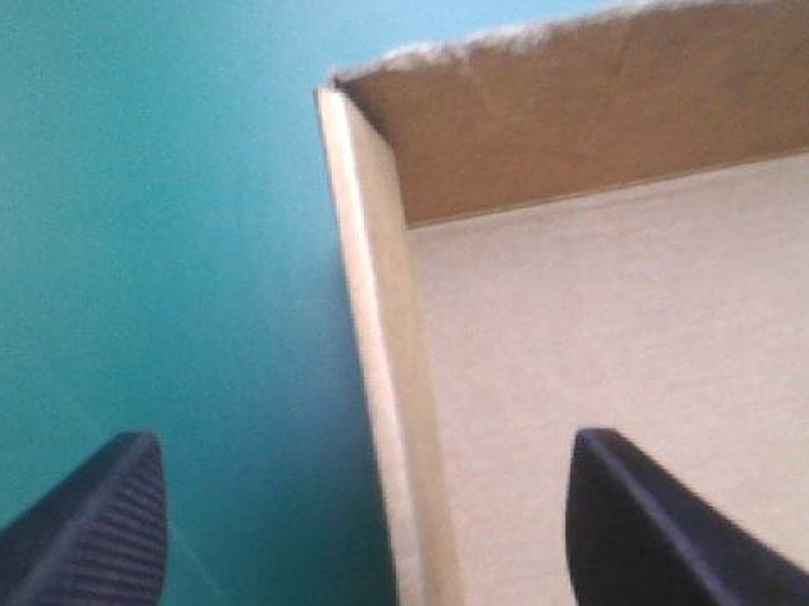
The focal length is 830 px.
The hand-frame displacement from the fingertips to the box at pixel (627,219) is 74 mm to the right, 2 mm up and 125 mm forward.
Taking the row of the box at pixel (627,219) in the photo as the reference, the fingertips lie below it.
